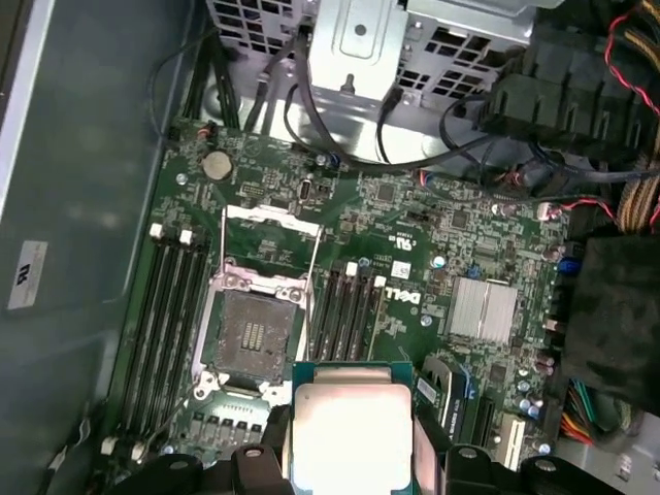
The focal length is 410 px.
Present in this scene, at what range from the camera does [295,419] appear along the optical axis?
14.8 centimetres

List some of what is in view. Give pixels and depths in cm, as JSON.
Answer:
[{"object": "black cpu socket", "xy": [253, 334], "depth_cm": 29.1}]

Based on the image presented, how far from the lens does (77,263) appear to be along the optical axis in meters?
0.215

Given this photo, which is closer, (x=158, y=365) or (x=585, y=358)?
(x=585, y=358)

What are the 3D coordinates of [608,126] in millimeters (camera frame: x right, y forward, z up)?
(164, 236, 74)

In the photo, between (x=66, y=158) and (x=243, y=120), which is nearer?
(x=66, y=158)

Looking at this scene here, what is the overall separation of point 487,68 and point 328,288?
0.589 feet

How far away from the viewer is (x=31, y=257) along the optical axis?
176 mm

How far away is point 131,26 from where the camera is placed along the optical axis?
213 mm

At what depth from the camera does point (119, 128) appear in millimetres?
224

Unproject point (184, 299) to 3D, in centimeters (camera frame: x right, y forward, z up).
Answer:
(-10.3, 29.0, -3.3)

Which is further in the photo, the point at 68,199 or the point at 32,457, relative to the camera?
the point at 32,457

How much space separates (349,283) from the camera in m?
0.292

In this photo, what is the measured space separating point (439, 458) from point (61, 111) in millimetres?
190

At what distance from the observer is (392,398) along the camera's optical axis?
149 mm

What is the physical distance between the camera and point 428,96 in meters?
0.316

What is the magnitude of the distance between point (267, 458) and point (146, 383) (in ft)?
0.712

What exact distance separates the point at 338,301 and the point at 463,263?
0.097m
